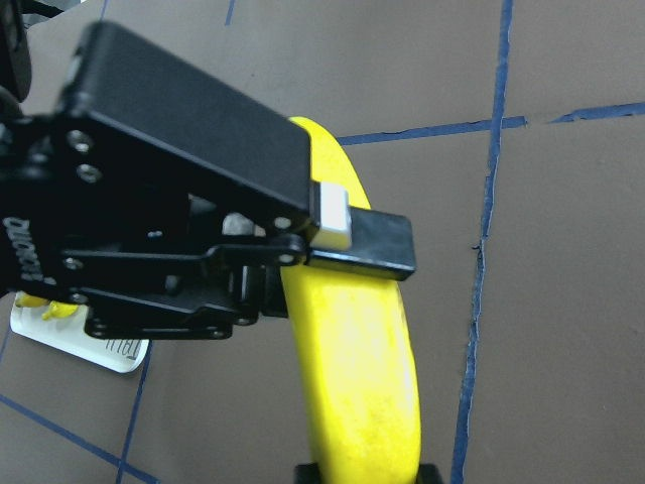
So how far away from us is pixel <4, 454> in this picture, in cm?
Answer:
71.6 cm.
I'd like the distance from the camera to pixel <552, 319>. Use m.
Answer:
0.343 m.
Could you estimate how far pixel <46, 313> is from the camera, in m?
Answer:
0.719 m.
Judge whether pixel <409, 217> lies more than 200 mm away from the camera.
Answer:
Yes.
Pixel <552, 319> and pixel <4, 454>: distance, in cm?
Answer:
80.8 cm.
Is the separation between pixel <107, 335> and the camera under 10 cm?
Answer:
No.
